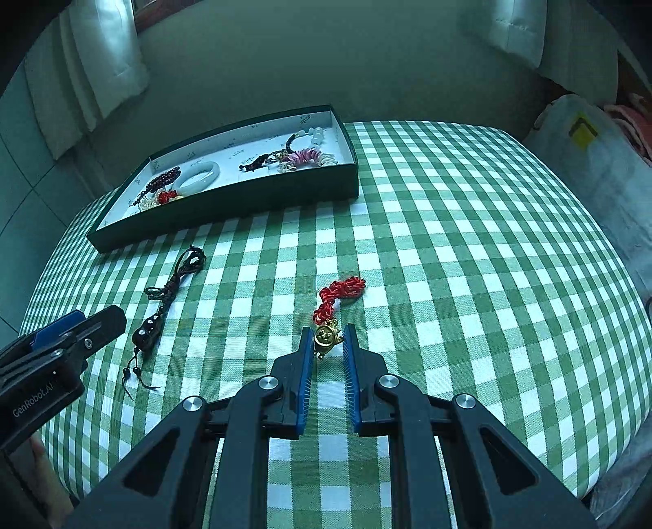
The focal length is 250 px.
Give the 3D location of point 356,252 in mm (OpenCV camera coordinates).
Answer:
(17, -13, 172)

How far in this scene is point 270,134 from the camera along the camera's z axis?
331mm

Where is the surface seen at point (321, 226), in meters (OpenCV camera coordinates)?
(-0.008, -0.035, 0.193)

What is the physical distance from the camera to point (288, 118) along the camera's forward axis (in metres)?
0.320

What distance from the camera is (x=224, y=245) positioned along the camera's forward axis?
0.628 ft

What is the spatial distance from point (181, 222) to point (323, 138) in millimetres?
211

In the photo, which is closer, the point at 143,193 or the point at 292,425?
the point at 292,425

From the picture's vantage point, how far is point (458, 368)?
0.114 m

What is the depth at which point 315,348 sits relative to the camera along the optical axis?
0.400ft

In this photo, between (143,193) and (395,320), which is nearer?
(395,320)

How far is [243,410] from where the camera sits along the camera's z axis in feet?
0.201

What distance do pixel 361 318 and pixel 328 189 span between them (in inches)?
4.56

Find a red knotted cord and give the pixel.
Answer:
[340,291]

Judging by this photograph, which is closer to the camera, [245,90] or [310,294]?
[310,294]

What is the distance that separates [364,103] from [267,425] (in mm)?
642

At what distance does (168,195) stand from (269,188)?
0.160 metres

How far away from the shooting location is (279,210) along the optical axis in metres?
0.211

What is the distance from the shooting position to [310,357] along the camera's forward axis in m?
0.096
